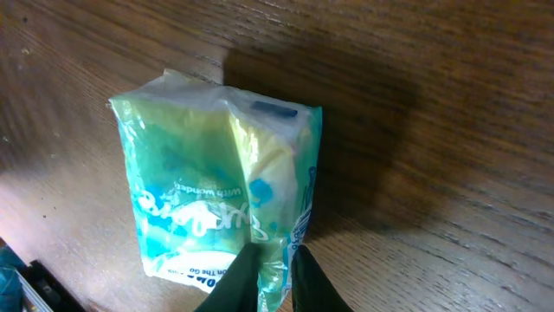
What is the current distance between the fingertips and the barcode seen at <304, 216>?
2.4 cm.
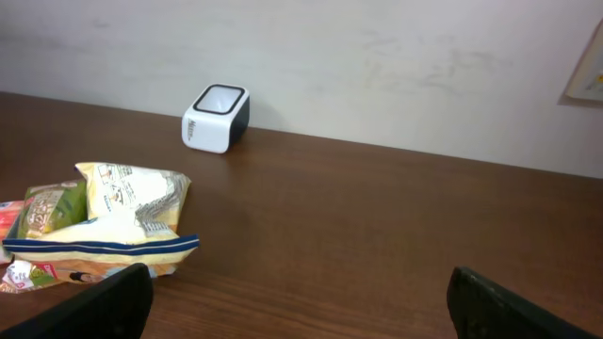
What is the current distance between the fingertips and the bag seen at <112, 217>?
22.0 cm.
